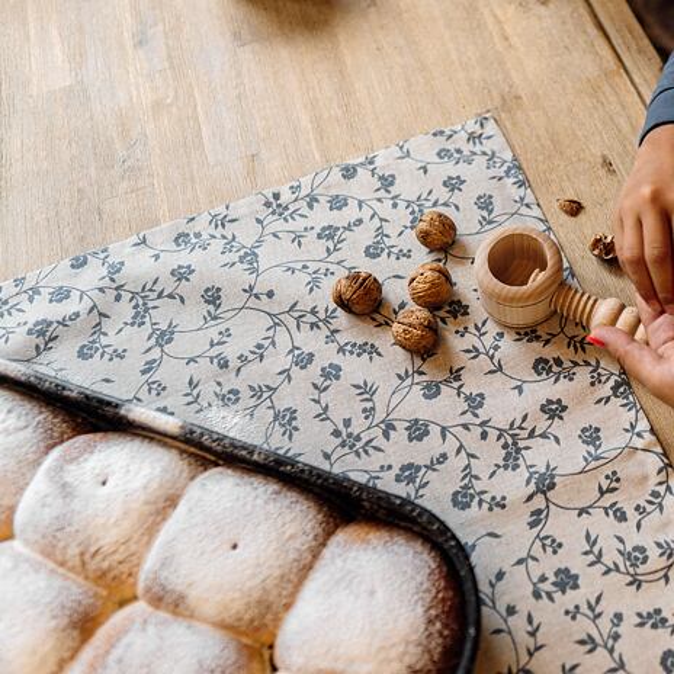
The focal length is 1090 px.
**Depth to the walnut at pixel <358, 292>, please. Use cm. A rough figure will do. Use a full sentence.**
Along the camera's viewing axis, the walnut at pixel <358, 292> is 79 centimeters out.

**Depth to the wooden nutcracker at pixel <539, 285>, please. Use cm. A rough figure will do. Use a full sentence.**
Along the camera's viewing axis, the wooden nutcracker at pixel <539, 285> is 74 centimeters out.

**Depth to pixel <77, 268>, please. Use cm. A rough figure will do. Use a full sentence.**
Along the camera's viewing axis, pixel <77, 268> is 87 centimeters out.

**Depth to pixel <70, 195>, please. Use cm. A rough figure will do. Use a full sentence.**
Along the camera's viewing axis, pixel <70, 195> is 92 centimeters out.

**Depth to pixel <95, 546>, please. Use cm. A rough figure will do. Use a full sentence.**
Along the camera's viewing axis, pixel <95, 546> is 66 centimeters out.

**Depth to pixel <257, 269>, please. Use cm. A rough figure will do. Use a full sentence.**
Along the camera's viewing axis, pixel <257, 269> is 84 centimeters out.

